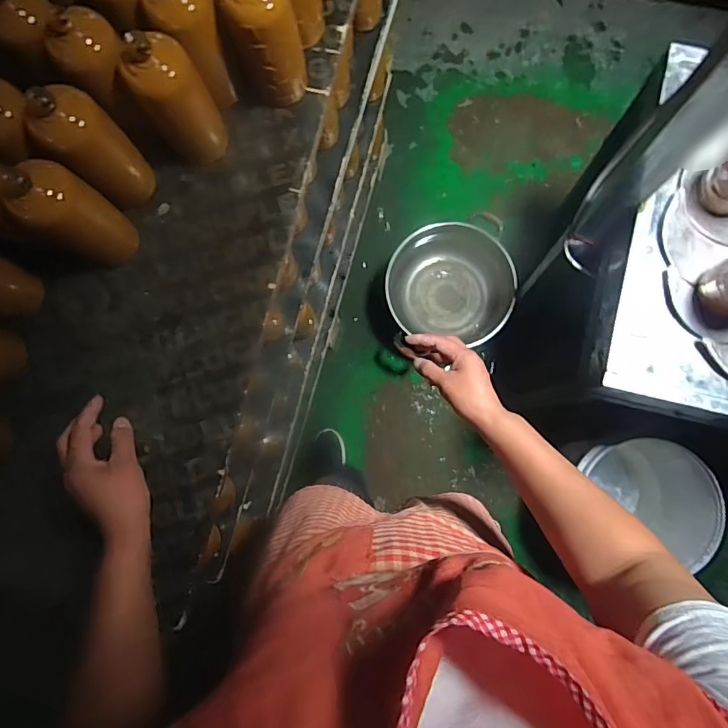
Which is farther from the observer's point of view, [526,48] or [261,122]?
[526,48]

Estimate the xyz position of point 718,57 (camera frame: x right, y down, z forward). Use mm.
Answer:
(333, -287, 438)

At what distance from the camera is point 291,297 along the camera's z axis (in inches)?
35.63

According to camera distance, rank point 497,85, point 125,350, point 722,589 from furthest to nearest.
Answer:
point 497,85 → point 722,589 → point 125,350

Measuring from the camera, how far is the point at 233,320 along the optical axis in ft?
2.280

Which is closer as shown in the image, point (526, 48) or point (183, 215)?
point (183, 215)

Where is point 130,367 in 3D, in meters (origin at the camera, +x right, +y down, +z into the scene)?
(-0.330, 0.006, 0.689)

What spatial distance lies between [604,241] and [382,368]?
726mm

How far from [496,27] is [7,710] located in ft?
6.313

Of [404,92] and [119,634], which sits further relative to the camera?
[404,92]

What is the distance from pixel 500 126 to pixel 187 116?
43.24 inches

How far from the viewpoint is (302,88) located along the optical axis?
2.337 ft

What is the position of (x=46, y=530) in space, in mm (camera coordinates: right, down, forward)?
(-456, 240, 696)

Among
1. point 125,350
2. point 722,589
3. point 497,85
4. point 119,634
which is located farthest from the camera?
point 497,85

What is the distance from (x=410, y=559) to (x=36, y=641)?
1.855ft

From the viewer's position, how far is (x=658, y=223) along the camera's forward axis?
69.7 cm

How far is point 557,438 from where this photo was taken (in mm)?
1194

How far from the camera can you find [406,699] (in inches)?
7.15

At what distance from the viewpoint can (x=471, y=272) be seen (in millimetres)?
1291

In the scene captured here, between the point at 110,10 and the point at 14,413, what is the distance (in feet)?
1.770

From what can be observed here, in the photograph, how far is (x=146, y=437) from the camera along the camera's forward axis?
67.4 cm

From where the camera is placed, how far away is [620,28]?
144.9 centimetres

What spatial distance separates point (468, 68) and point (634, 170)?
1.024m
